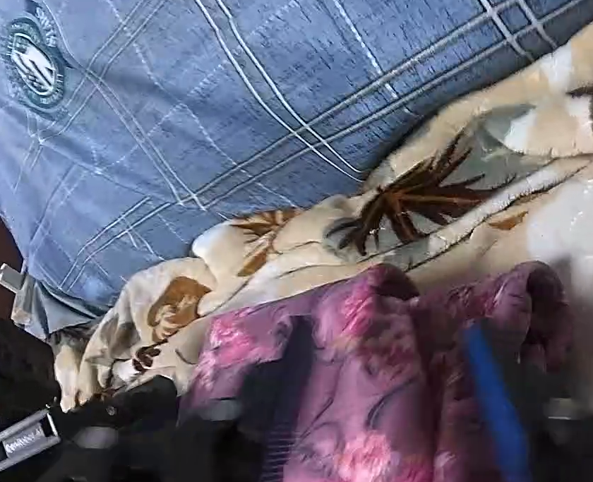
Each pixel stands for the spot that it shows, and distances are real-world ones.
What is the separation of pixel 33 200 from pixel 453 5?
0.631 m

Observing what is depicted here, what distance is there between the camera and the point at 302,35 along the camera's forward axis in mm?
237

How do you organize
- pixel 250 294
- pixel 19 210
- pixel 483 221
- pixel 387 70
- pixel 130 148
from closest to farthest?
1. pixel 483 221
2. pixel 387 70
3. pixel 250 294
4. pixel 130 148
5. pixel 19 210

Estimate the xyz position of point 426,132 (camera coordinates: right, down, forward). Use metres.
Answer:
(0.073, -0.063, 0.236)

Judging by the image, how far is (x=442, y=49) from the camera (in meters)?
0.195

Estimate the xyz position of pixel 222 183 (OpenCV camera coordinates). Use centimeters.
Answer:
(-6.4, -4.8, 36.2)

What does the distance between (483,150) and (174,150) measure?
262 mm

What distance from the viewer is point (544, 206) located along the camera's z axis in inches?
6.58

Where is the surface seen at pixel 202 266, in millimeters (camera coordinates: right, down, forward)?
(-94, 25, 425)

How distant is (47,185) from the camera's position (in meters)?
0.530

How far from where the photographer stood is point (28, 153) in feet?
1.656

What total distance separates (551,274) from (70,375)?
26.28 inches

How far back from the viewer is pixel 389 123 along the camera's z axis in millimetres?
245

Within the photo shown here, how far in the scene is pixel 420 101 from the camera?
0.729 ft

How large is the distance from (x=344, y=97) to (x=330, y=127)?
26 mm

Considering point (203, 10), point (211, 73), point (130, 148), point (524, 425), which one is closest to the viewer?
point (524, 425)

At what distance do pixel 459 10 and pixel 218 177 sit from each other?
0.780ft

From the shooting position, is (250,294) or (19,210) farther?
(19,210)

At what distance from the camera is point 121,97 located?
35.5cm

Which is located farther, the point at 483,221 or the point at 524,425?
the point at 483,221

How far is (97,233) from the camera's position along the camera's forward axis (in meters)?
0.536

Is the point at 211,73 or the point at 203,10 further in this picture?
the point at 211,73

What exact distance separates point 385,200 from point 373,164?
1.25 inches
